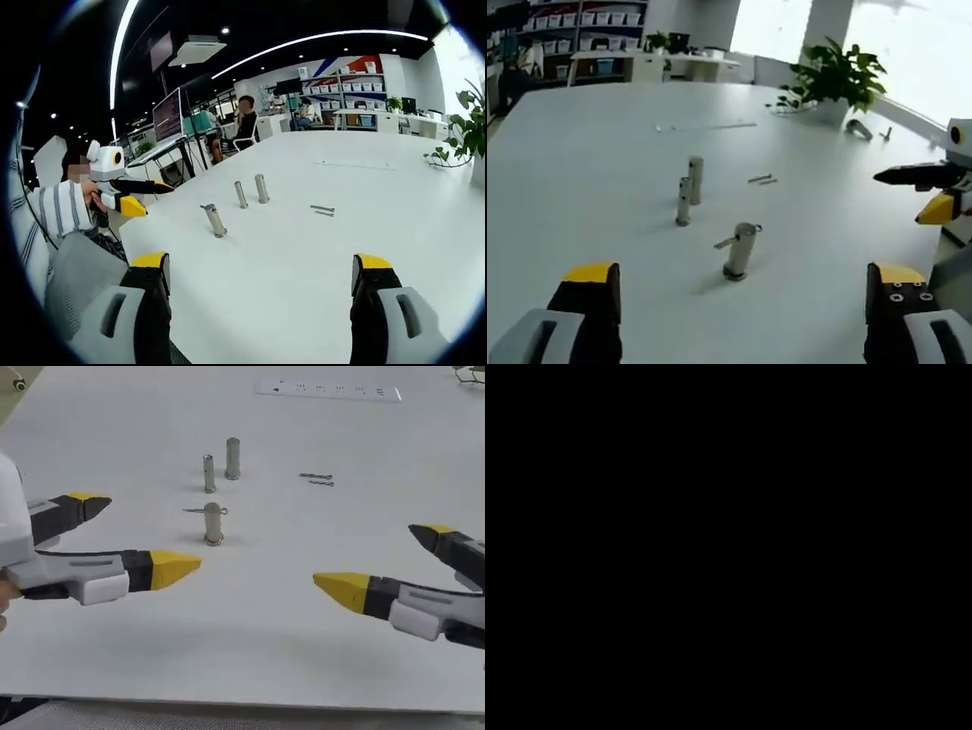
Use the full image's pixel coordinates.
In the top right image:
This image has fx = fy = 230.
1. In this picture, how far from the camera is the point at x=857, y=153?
about 639 mm
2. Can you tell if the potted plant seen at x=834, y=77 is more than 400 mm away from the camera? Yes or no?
yes
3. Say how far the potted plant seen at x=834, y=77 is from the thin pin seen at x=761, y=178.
about 651 mm
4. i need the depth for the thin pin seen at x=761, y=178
about 409 mm
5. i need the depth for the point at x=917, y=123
about 1672 mm
